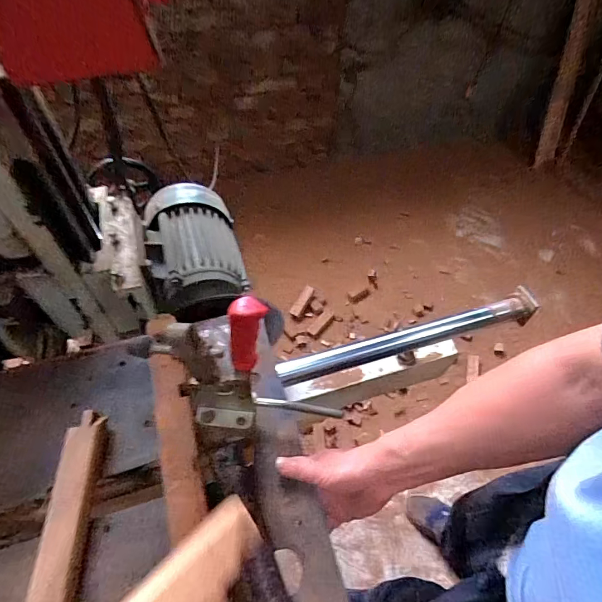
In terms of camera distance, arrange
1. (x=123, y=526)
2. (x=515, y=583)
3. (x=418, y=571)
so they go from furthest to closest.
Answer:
1. (x=418, y=571)
2. (x=123, y=526)
3. (x=515, y=583)

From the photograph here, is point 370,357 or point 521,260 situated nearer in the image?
point 370,357

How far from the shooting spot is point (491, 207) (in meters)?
1.980

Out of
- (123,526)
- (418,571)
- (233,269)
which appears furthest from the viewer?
(418,571)

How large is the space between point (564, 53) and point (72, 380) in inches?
90.16

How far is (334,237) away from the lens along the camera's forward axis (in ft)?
6.350

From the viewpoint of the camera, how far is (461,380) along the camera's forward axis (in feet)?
4.610

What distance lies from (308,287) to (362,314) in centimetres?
25.1

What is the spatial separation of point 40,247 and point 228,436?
0.386m

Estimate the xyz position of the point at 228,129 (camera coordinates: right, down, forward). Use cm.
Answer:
(-34.9, -82.5, 189.3)

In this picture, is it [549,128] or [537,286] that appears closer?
[537,286]

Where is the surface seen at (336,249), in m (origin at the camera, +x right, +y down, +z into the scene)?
(0.170, -0.247, 1.891)

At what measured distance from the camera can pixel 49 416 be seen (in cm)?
48.4

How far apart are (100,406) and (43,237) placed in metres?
0.261

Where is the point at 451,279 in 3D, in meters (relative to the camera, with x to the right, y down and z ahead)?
(0.660, -0.094, 1.733)

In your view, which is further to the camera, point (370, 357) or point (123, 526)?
point (370, 357)

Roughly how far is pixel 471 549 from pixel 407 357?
0.704 m

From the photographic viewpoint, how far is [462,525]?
42.28 inches

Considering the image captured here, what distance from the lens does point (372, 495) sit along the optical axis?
445 mm

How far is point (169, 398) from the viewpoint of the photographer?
18.35 inches

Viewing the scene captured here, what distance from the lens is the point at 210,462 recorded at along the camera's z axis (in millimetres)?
445

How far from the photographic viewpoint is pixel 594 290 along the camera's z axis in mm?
1669

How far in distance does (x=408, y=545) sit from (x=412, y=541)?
0.016 m
